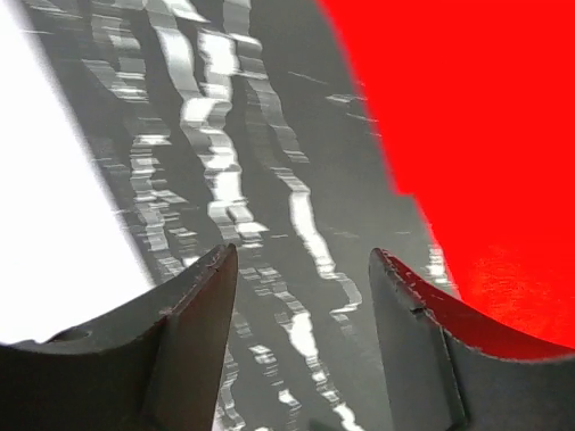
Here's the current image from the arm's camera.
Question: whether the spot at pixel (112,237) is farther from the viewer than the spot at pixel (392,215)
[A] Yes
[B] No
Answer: [A] Yes

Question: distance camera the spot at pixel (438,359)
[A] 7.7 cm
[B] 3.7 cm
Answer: [A] 7.7 cm

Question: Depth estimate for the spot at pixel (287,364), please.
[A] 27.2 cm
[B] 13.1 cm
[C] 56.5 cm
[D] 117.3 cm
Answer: [A] 27.2 cm

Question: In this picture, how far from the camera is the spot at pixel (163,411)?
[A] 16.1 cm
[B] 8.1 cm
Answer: [B] 8.1 cm

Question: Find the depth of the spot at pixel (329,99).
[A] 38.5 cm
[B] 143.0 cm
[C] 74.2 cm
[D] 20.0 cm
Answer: [D] 20.0 cm

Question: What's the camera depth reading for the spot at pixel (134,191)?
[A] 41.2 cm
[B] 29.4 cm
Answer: [B] 29.4 cm

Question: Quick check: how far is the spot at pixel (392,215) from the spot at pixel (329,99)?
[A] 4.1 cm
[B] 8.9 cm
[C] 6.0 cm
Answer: [C] 6.0 cm

